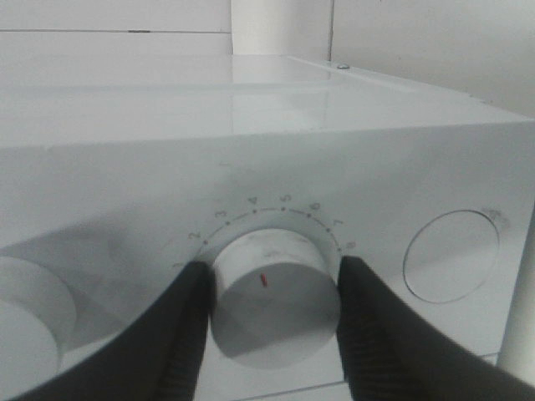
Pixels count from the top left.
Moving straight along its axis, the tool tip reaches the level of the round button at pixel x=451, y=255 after 1.8 cm.
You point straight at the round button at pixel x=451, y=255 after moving 6.0 cm right and 0.2 cm up.
